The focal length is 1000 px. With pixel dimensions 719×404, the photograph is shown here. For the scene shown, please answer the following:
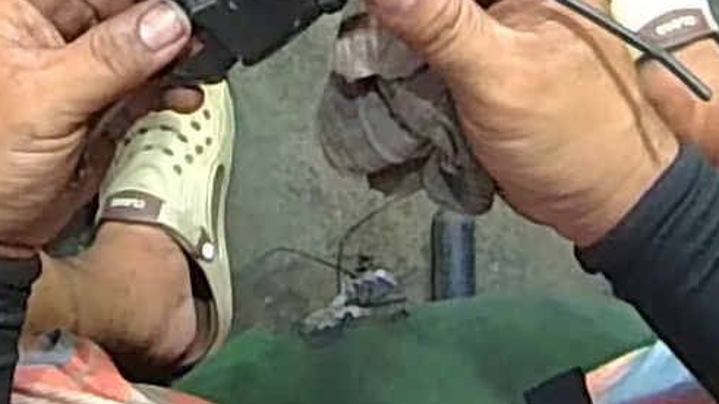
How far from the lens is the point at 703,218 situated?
1.196ft

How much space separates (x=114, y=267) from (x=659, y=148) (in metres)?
0.55

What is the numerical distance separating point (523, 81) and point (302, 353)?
0.35 m

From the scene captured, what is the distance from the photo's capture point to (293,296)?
3.143ft

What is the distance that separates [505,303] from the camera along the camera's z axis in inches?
24.96

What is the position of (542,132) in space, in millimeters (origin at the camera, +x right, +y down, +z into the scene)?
(63, -24, 349)

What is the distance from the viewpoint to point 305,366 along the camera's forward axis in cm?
65.0

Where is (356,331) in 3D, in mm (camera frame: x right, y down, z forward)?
(-3, 83, 653)

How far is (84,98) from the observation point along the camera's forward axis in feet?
1.16

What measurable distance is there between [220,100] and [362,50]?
0.54 meters

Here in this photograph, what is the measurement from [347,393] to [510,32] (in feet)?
1.14

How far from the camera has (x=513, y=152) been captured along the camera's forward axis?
353mm

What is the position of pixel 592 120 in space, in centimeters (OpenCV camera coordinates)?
(8.0, -2.8, 35.0)

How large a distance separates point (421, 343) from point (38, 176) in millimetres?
336

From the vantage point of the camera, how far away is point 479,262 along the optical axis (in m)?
0.93

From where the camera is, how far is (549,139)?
0.35 m

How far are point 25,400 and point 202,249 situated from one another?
42.7 cm

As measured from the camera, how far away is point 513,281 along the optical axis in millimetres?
924
